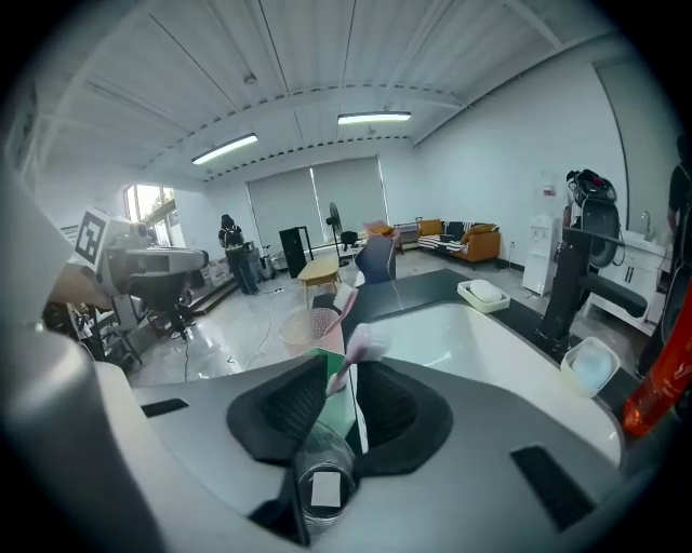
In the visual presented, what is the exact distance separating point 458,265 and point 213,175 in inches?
226.85

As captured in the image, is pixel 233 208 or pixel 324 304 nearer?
pixel 324 304

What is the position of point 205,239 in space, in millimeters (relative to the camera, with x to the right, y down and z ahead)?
(-3803, -957, 3712)

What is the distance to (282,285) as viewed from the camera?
313.4cm

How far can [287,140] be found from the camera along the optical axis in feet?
9.037

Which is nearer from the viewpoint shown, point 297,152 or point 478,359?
point 478,359

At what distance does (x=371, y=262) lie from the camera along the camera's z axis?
118.2 cm

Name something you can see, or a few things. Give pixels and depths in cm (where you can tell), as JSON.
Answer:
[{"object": "soap dish", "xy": [482, 294], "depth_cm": 30.0}, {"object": "toothbrush", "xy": [360, 344]}, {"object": "white basin", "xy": [476, 347], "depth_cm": 27.7}, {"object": "pink cup", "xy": [307, 328]}, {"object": "green cup", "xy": [343, 412]}, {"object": "counter", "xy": [416, 288], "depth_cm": 45.0}]

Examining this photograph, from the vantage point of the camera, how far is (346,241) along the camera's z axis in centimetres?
403.6

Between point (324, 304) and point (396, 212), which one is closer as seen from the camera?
point (324, 304)

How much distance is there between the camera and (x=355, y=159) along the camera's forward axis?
3.581m

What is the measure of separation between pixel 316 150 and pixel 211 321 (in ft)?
13.846

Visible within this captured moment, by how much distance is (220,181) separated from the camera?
3.352 meters

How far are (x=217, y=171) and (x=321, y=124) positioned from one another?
2.707 m

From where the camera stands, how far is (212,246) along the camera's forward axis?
3800 mm

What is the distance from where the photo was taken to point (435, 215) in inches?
139.74

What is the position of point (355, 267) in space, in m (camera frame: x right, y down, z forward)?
(0.255, -0.133, 3.410)

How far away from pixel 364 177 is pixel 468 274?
10.615 ft
